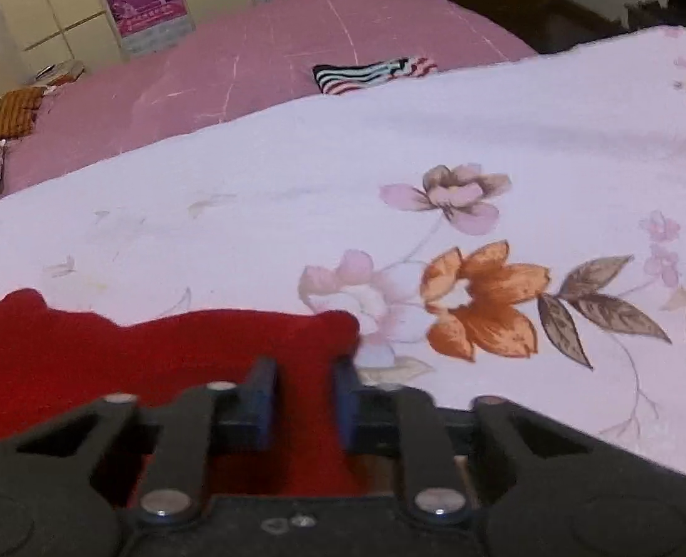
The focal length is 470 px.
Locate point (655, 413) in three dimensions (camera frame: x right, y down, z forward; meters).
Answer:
(0.105, 0.045, 0.125)

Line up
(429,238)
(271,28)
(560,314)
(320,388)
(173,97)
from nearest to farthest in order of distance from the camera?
1. (320,388)
2. (560,314)
3. (429,238)
4. (173,97)
5. (271,28)

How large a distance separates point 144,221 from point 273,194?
0.08 m

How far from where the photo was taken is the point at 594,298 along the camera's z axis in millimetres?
160

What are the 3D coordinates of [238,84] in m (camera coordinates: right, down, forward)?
(-0.233, -0.440, 0.972)

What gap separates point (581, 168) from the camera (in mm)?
209

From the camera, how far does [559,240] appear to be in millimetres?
183

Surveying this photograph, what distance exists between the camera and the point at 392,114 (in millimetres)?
279

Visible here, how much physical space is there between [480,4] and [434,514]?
3.25 meters

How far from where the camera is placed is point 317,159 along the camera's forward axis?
0.26 meters

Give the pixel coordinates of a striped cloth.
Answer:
[368, 76]

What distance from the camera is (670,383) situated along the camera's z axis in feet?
0.42

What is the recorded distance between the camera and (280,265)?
20.8cm

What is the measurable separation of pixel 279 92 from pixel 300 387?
867mm

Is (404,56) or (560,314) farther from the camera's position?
(404,56)

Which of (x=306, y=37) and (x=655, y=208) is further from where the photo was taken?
(x=306, y=37)

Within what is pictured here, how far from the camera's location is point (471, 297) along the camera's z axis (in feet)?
0.57

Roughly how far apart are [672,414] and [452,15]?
1.21 meters
